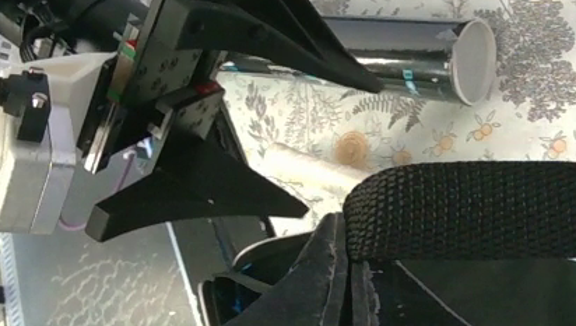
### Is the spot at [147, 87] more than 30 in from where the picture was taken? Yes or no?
No.

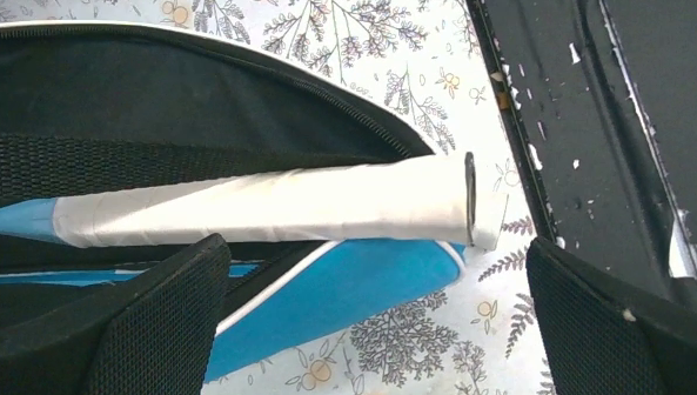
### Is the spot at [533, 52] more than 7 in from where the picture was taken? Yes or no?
Yes.

